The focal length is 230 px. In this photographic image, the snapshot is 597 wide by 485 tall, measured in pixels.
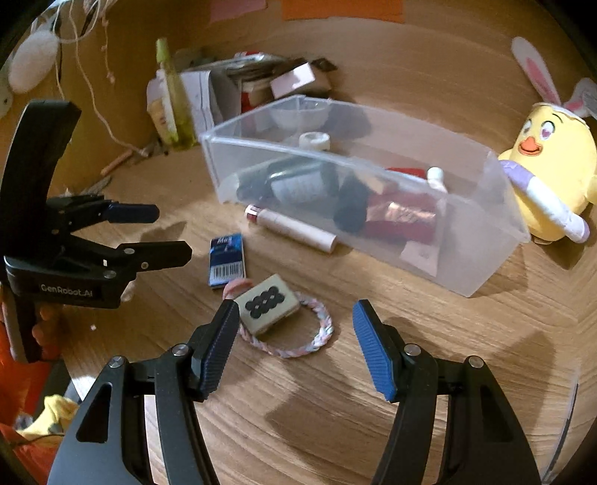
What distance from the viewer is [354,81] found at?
294 mm

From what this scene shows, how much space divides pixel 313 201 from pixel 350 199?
3.1 cm

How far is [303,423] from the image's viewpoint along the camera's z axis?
0.098 m

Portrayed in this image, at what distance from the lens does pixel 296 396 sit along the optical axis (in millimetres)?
109

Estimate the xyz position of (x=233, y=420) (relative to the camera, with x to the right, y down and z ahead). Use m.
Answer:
(-0.034, 0.096, 0.098)

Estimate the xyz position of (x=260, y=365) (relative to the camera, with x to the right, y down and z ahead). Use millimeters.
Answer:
(-20, 69, 122)

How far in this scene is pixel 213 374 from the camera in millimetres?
71

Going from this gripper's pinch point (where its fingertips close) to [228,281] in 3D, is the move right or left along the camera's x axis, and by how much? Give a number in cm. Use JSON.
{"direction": "left", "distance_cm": 4.7}

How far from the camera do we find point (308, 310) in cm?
14.6

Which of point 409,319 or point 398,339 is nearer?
point 398,339

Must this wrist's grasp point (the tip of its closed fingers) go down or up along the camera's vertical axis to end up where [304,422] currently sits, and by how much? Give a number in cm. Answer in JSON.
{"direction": "down", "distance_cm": 5.8}

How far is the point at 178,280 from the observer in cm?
16.6

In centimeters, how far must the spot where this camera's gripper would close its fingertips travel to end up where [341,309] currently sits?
3.4

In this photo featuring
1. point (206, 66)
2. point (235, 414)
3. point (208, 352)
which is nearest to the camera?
point (208, 352)

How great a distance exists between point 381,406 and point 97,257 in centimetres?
17.9

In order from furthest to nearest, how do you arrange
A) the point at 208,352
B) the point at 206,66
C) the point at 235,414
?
the point at 206,66 → the point at 235,414 → the point at 208,352

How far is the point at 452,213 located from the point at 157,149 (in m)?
0.467

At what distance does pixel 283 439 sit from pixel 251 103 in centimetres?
39.7

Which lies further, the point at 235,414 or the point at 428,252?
the point at 428,252

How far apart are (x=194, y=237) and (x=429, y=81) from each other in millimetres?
376

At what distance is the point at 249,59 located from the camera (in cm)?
24.9

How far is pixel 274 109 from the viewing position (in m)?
0.232

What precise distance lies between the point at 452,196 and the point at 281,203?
5.11 inches

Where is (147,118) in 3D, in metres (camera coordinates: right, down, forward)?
(-0.321, -0.282, 0.367)

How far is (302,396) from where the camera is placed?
0.109 meters

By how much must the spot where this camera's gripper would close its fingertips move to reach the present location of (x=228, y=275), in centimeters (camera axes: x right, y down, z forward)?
(-4.8, -1.6, 3.0)

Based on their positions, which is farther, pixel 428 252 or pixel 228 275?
pixel 228 275
